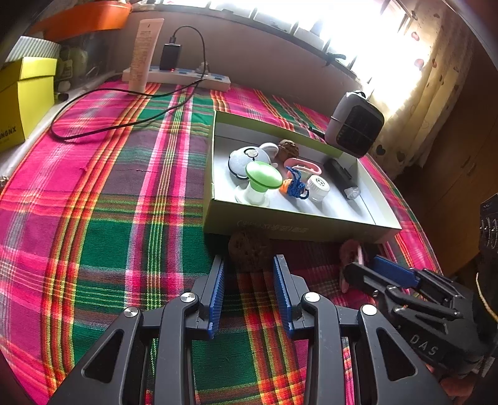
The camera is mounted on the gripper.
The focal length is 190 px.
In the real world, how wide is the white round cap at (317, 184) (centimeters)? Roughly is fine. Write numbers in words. three centimetres
